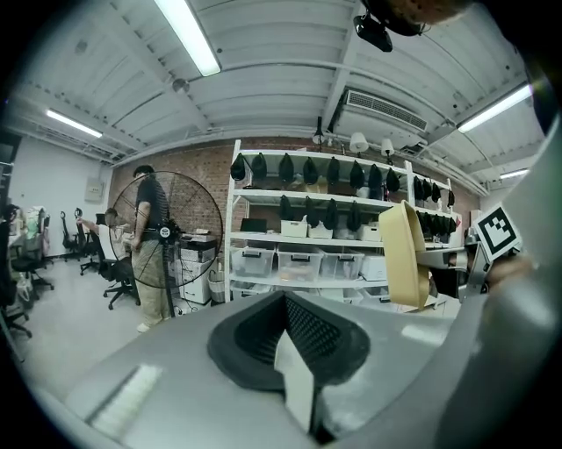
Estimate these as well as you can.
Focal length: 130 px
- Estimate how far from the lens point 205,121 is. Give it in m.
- 1.722 metres
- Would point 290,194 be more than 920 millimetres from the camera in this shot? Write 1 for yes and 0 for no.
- 1
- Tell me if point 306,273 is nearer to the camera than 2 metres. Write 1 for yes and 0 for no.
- 1
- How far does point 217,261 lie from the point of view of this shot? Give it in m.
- 1.845 metres
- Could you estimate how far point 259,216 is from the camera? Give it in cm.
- 183.7 centimetres
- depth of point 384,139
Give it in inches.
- 46.0 inches
